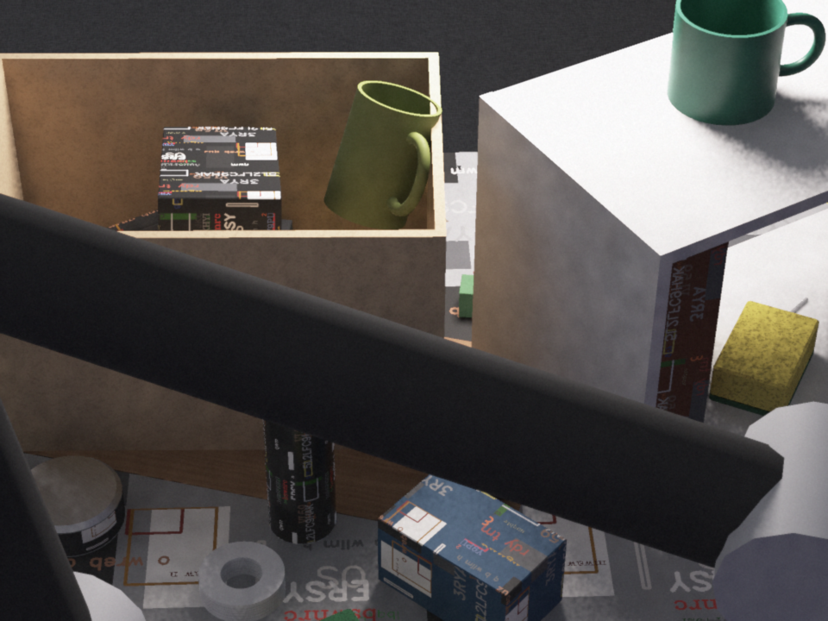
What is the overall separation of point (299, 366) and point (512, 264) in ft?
1.867

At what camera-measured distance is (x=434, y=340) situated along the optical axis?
3.300ft

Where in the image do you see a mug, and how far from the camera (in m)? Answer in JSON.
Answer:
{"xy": [382, 156], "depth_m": 1.534}

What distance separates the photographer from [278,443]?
1.419 m

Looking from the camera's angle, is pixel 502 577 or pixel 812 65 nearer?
pixel 502 577

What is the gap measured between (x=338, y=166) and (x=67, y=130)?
0.878 ft

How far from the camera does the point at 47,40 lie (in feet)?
11.581

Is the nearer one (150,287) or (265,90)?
(150,287)

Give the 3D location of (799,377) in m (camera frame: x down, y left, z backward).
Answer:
(0.056, -0.326, -1.609)

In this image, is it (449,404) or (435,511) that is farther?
(435,511)

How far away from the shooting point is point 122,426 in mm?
1551

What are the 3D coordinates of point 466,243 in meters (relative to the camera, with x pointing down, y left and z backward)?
(-0.063, -0.049, -1.788)

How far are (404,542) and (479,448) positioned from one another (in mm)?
440

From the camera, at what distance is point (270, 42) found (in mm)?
3529

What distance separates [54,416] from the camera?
5.063ft

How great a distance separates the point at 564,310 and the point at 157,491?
0.359m

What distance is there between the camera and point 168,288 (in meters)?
0.989

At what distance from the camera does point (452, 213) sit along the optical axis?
1.825 m
